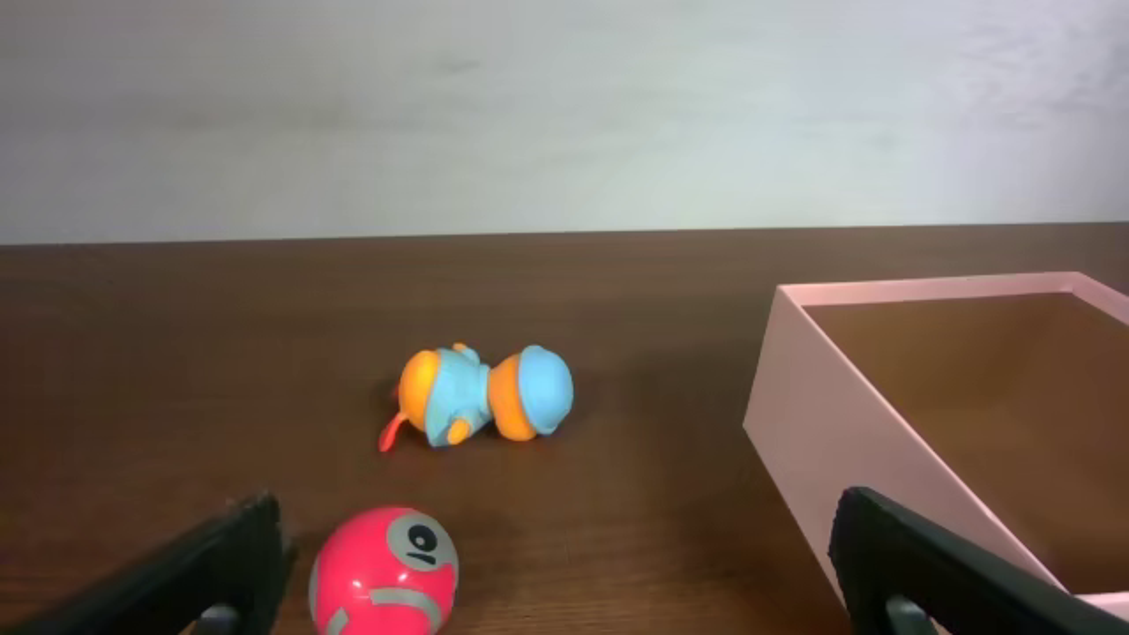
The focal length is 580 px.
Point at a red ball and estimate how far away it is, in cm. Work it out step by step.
Position in the image: (385, 565)
Edges: (313, 571), (457, 571)
Size in the image = 457 - 313 = 144 px
Actual size ≈ 5.5 cm
Depth = focal length · actual size / size in the image = 580 · 5.5 / 144 = 22.2 cm
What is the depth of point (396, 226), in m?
0.612
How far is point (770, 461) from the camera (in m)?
0.333
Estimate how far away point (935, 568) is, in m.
0.070
